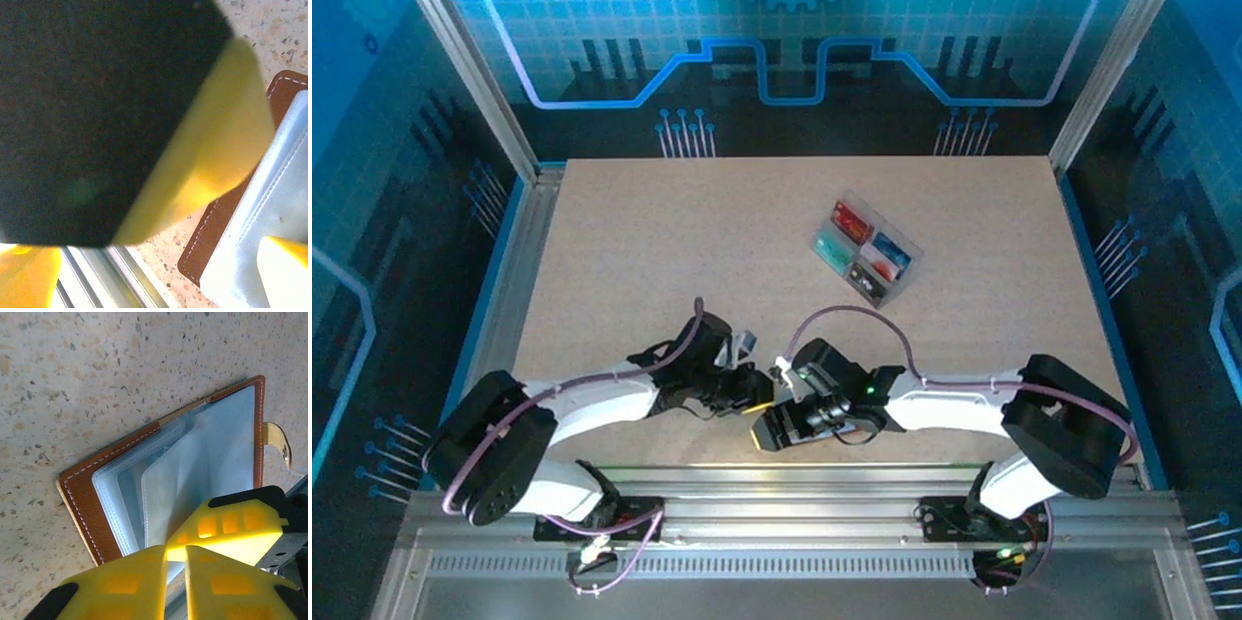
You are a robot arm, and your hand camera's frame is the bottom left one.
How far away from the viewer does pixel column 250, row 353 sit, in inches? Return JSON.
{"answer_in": 7.0}
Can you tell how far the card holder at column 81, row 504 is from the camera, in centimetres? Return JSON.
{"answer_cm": 11.0}
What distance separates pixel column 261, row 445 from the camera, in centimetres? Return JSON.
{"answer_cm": 19.8}
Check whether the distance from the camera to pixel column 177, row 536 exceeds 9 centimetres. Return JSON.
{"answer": true}
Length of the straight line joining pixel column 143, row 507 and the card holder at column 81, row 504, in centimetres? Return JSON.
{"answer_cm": 3.0}
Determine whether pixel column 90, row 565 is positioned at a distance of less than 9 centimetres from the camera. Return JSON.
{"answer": false}
